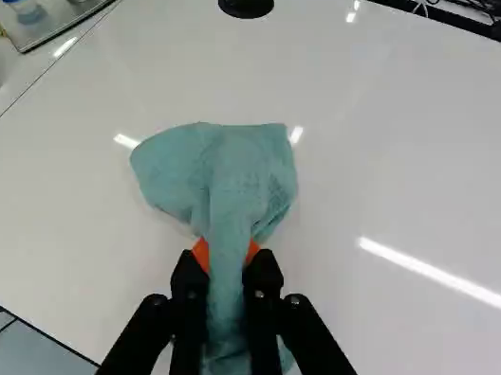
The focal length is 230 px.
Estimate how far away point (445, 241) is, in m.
0.21
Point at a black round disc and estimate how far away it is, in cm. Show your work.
Pixel: (246, 2)
Edges: (218, 2), (273, 2)
Apparent size = 273 − 218 = 55 px
Actual size ≈ 8.8 cm
Depth = focal length × actual size / apparent size = 230 × 8.8 / 55 = 36.8 cm
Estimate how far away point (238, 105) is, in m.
0.28
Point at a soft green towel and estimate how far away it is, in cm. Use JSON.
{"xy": [197, 158], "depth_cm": 19.4}
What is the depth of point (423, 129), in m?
0.26
